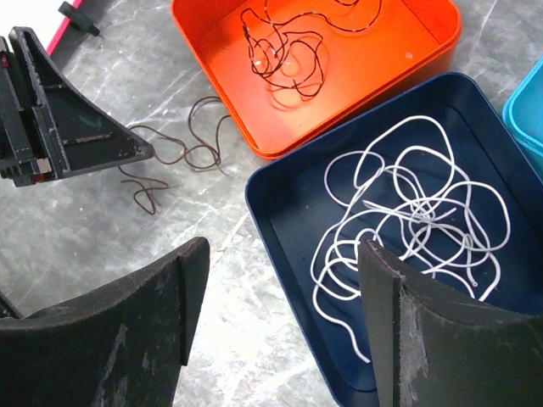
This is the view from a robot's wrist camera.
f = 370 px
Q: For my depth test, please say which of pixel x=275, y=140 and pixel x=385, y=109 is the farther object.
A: pixel x=275, y=140
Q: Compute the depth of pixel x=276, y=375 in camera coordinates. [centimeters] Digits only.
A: 30.2
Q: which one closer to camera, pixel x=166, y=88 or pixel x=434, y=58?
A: pixel x=434, y=58
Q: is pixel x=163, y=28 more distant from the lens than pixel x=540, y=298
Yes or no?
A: Yes.
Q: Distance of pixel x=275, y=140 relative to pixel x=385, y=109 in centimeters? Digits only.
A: 10.8
